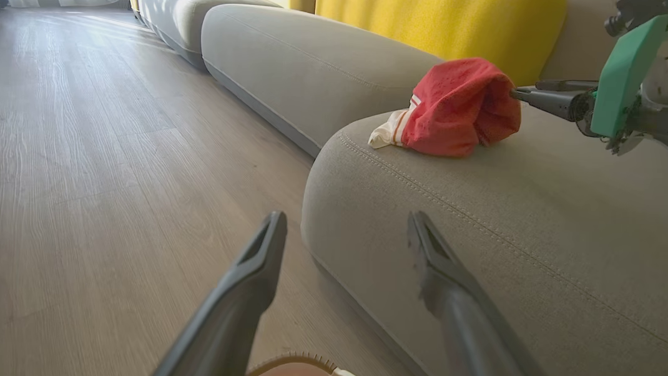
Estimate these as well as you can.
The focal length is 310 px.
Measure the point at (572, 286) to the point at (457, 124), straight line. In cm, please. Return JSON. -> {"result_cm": 22.1}
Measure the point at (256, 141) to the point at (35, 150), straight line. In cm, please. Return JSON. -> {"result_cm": 63.6}
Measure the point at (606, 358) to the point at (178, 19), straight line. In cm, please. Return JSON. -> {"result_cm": 196.3}
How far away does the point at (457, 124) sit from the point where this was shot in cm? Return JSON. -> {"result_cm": 38.2}
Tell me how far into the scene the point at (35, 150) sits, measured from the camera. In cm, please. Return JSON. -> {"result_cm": 92.1}
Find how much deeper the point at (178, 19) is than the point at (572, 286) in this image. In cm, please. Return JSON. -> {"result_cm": 128.3}
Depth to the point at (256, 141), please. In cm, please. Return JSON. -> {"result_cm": 112.9}
